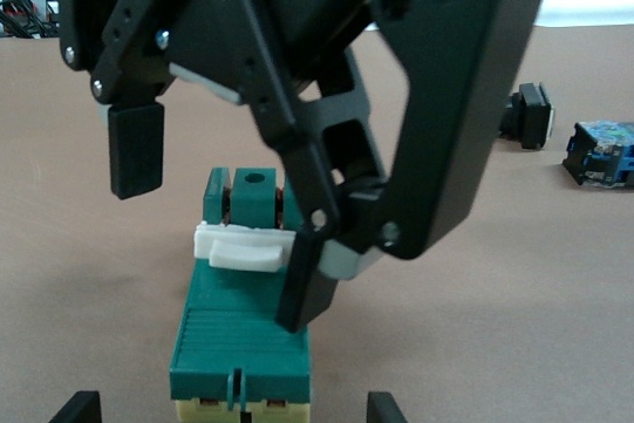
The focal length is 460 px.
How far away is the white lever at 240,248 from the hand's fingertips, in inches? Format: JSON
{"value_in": 2.5}
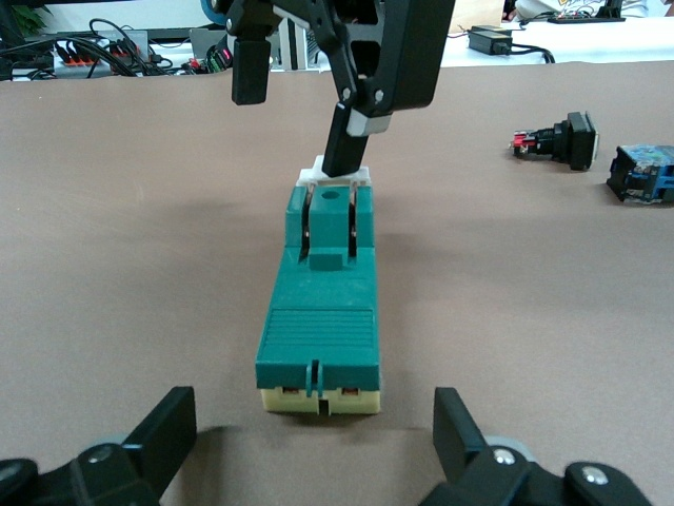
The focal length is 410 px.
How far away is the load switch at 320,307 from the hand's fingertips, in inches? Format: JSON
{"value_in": 1.7}
